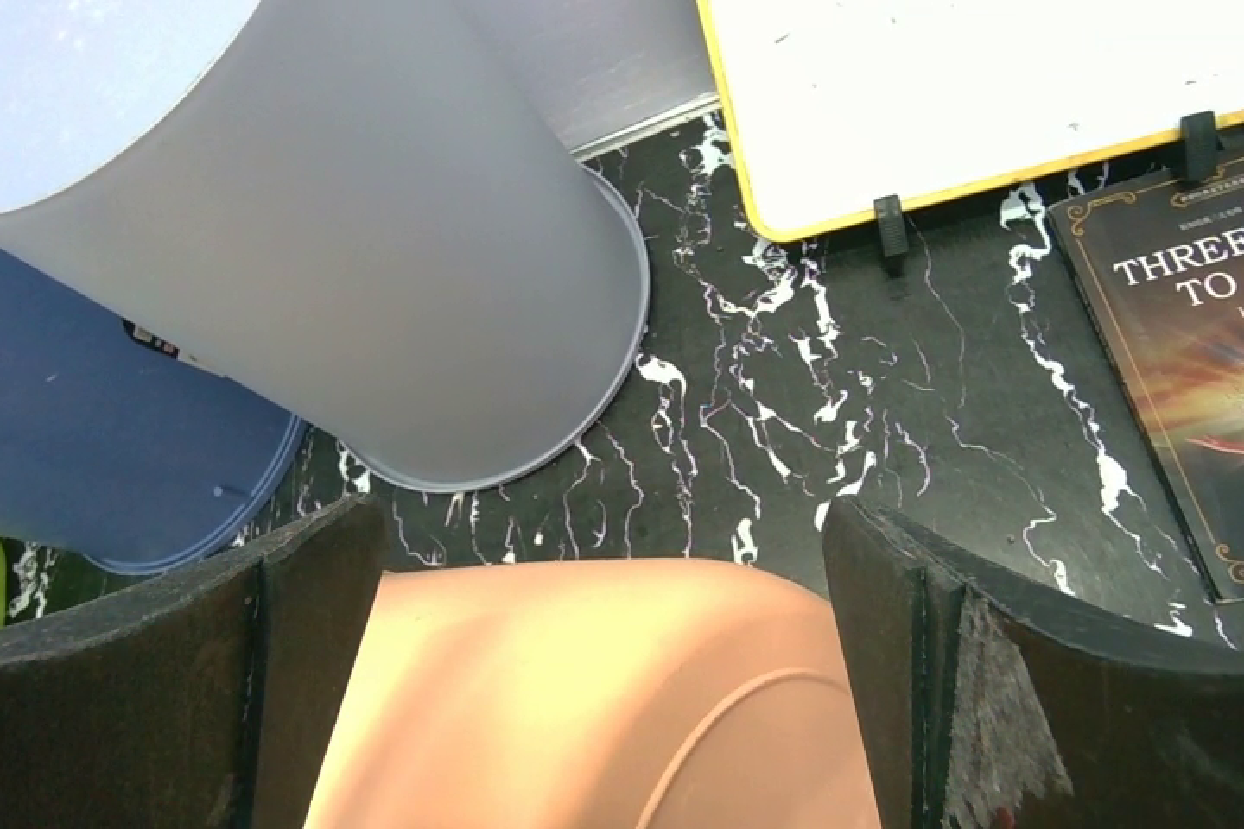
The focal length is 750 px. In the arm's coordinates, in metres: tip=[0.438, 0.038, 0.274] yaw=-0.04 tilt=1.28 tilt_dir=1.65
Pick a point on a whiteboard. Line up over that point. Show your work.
Whiteboard: pixel (925, 102)
Spot straight below the gripper: (803, 637)
Error right in the picture ≈ 0.097 m
Error up in the picture ≈ 0.257 m
Picture right, in the arm's axes = (cos(yaw), sin(yaw)) = (cos(-0.04), sin(-0.04)) = (0.999, -0.040)
Picture up, in the arm's axes = (-sin(yaw), cos(yaw)) = (0.040, 0.999)
Move = error right × picture right + error up × picture up = 0.097 × (0.999, -0.040) + 0.257 × (0.040, 0.999) = (0.107, 0.253) m
Target = tip + move = (0.438, 0.038) + (0.107, 0.253) = (0.545, 0.291) m
Distance to move = √(0.107² + 0.253²) = 0.275 m
Lined up before moving (within 0.02 m)? 0.275 ≥ 0.02, so no
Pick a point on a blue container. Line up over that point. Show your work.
Blue container: pixel (95, 449)
Spot straight below the gripper: (803, 637)
Error right in the picture ≈ -0.369 m
Error up in the picture ≈ 0.105 m
Picture right, in the arm's axes = (cos(yaw), sin(yaw)) = (cos(-0.04), sin(-0.04)) = (0.999, -0.040)
Picture up, in the arm's axes = (-sin(yaw), cos(yaw)) = (0.040, 0.999)
Move = error right × picture right + error up × picture up = -0.369 × (0.999, -0.040) + 0.105 × (0.040, 0.999) = (-0.364, 0.120) m
Target = tip + move = (0.438, 0.038) + (-0.364, 0.120) = (0.074, 0.158) m
Distance to move = √((-0.364)² + 0.120²) = 0.383 m
Lined up before moving (within 0.02 m)? 0.383 ≥ 0.02, so no
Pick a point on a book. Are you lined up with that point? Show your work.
Book: pixel (1225, 266)
Spot straight below the gripper: (803, 637)
Error right in the picture ≈ 0.219 m
Error up in the picture ≈ 0.159 m
Picture right, in the arm's axes = (cos(yaw), sin(yaw)) = (cos(-0.04), sin(-0.04)) = (0.999, -0.040)
Picture up, in the arm's axes = (-sin(yaw), cos(yaw)) = (0.040, 0.999)
Move = error right × picture right + error up × picture up = 0.219 × (0.999, -0.040) + 0.159 × (0.040, 0.999) = (0.225, 0.150) m
Target = tip + move = (0.438, 0.038) + (0.225, 0.150) = (0.663, 0.188) m
Distance to move = √(0.225² + 0.150²) = 0.270 m
Lined up (within 0.02 m)? 0.270 ≥ 0.02, so no
